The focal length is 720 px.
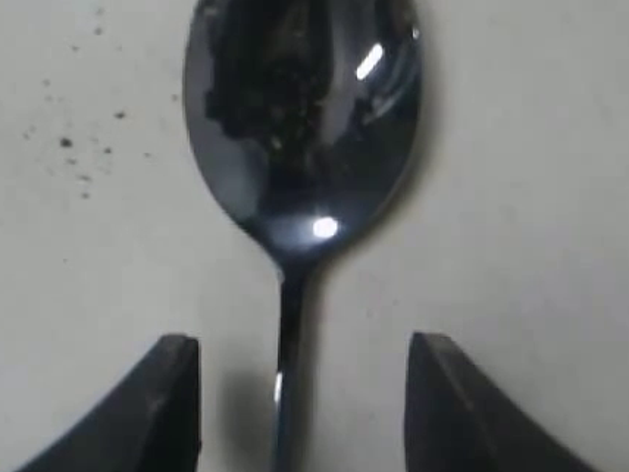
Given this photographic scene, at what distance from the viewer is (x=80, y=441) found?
85 millimetres

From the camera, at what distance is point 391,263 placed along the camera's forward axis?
5.21 inches

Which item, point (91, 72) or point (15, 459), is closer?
point (91, 72)

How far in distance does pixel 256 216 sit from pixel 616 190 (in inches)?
2.48

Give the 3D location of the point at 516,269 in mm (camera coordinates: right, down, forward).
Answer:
(37, 6, 132)

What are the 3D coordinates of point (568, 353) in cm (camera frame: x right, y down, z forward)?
(4.7, 2.2, 13.7)

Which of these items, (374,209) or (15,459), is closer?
(374,209)

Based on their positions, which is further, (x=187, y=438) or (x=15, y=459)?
(x=15, y=459)

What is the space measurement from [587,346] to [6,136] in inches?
4.37

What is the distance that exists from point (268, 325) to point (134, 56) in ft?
0.175

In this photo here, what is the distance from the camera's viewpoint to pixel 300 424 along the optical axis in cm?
14.2

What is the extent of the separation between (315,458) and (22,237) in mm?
69

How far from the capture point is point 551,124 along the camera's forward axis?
0.408 feet

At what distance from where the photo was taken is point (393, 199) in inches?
5.03

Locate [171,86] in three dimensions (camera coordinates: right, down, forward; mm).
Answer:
(-24, -26, 122)

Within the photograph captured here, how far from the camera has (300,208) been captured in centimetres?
12.0

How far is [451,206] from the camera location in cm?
12.9

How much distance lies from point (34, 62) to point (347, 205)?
0.192ft

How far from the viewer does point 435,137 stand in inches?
4.93

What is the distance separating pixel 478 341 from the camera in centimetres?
13.6

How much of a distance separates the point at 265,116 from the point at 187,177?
0.021 metres
